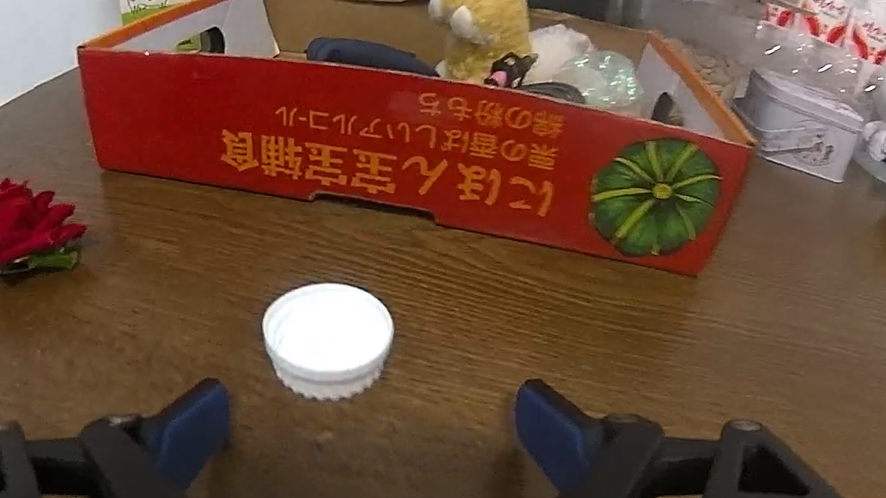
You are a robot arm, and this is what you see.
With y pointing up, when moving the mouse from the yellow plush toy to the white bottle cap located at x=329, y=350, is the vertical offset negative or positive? negative
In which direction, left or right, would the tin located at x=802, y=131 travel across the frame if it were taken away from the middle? right
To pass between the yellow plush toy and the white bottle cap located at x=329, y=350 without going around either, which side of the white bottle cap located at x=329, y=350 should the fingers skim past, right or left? right
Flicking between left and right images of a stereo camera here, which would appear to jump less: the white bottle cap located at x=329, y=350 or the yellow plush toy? the yellow plush toy
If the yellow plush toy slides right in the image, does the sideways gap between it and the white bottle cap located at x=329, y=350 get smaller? no
